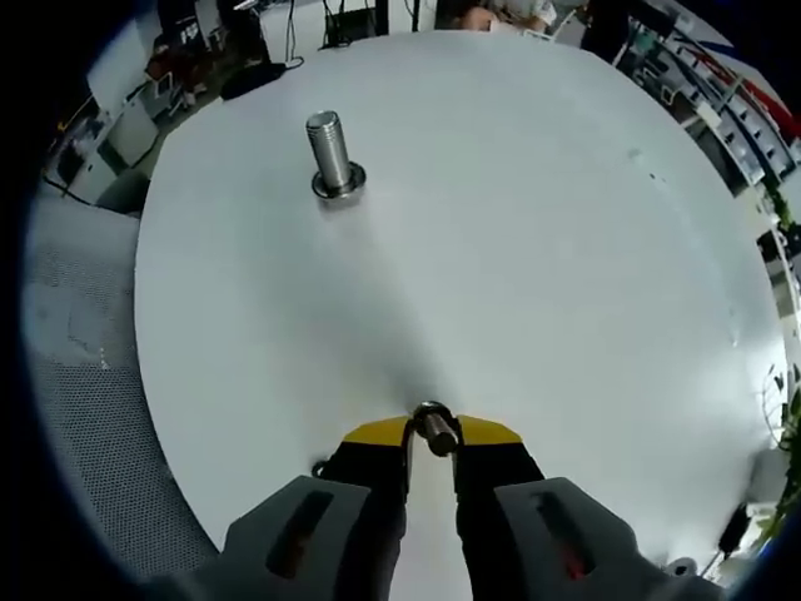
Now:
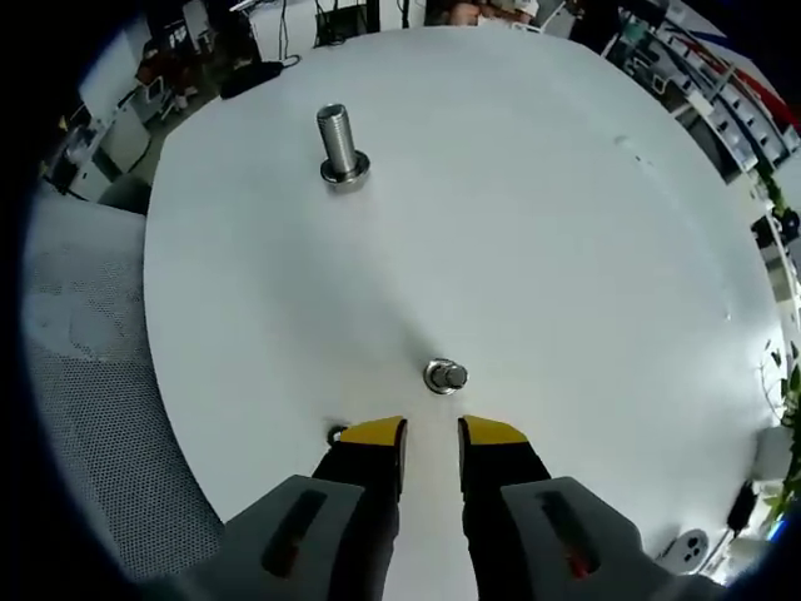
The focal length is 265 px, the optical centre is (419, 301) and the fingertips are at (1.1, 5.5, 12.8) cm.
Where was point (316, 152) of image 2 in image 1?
[308, 163]
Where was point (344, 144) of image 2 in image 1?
[337, 155]
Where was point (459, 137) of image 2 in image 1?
[463, 146]
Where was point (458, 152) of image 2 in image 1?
[462, 163]
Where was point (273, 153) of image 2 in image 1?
[267, 161]
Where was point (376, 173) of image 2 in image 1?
[371, 186]
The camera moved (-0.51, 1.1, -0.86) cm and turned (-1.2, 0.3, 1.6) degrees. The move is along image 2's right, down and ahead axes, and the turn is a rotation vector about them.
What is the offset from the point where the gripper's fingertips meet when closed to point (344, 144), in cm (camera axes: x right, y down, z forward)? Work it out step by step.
Match in image 1: (337, 155)
Lens distortion: large, but it has little effect on this depth
Corrected for the turn = (337, 155) rotated by (1.2, -0.3, -1.6) degrees = (330, 150)
Parallax in x = 330 - 344 = -14 px
Pixels from centre = 330 - 419 = -89 px
Depth = (focal length · move right - pixels from centre · move ahead) / parallax = (265 · (-0.51) - (-89) · (-0.86)) / (-14) = (-135.15 - 76.54) / (-14) = -211.69 / (-14) = 15.1 cm
Right of the camera ≈ -5.0 cm
Down from the camera ≈ -10.6 cm
From the fingertips = (right, down, depth) - fingertips = (-5.0, -10.6, 15.1) - (1.1, 5.5, 12.8) = (-6.1, -16.1, 2.3) cm
Is that point where the fingertips would close? no
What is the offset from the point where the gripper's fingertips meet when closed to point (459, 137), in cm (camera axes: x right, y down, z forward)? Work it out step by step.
Match in image 1: (463, 146)
Lens distortion: too large to triangulate
Depth by eye ≈ 20.8 cm
Right of the camera ≈ 3.7 cm
Down from the camera ≈ -15.2 cm
From the fingertips = (right, down, depth) - fingertips = (3.7, -15.2, 20.8) - (1.1, 5.5, 12.8) = (2.6, -20.7, 8.0) cm
Is that point where the fingertips would close? no
